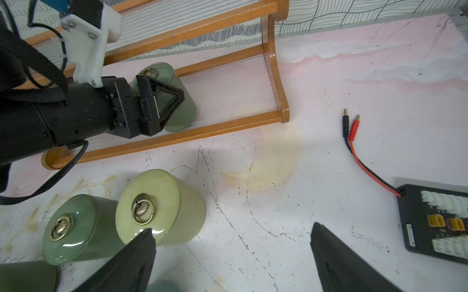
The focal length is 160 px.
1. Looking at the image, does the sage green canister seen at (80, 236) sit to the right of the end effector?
no
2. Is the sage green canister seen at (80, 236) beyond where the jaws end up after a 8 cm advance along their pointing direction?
no
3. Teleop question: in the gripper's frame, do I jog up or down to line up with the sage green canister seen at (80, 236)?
down
